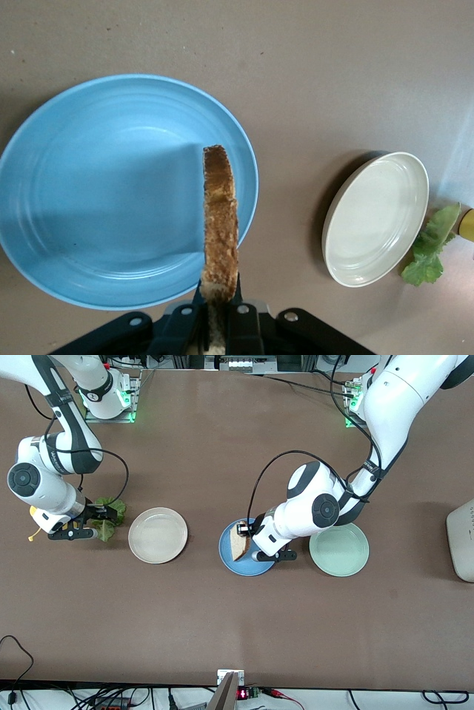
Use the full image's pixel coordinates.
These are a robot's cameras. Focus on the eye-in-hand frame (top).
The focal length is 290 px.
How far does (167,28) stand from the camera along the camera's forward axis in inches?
8.82

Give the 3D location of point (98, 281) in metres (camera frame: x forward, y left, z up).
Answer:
(0.242, 0.120, -0.086)

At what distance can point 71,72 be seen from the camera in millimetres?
204

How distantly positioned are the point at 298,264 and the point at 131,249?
0.22 metres

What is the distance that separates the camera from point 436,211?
1.662ft

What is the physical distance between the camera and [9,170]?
0.614 ft

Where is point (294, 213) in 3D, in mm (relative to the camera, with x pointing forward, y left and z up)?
(345, -66, -39)

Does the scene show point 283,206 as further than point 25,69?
Yes

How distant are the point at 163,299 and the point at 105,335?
0.560ft

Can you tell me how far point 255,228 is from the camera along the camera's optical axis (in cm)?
32.4

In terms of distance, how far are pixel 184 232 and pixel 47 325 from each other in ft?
0.47

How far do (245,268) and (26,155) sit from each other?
0.787 feet

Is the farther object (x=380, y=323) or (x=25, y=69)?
(x=380, y=323)

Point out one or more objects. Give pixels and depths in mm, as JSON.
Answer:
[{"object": "blue plate", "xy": [89, 199], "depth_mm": 226}, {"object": "slice", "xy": [220, 235], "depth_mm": 117}]

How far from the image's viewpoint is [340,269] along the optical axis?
15.79 inches

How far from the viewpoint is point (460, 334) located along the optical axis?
2.489 feet

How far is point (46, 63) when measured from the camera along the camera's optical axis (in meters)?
0.20

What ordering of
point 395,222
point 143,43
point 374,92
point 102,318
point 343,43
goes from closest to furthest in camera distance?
point 143,43 < point 102,318 < point 343,43 < point 374,92 < point 395,222
